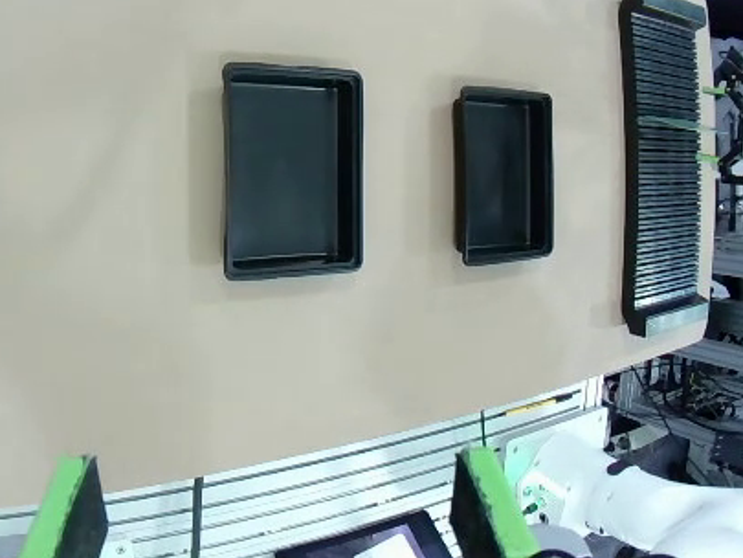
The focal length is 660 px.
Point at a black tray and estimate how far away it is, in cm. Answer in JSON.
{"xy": [290, 118], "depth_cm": 60.8}
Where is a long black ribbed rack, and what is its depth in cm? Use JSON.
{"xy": [657, 24], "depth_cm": 78.2}
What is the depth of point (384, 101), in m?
0.647
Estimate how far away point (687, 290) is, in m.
0.880
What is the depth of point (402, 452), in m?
0.892
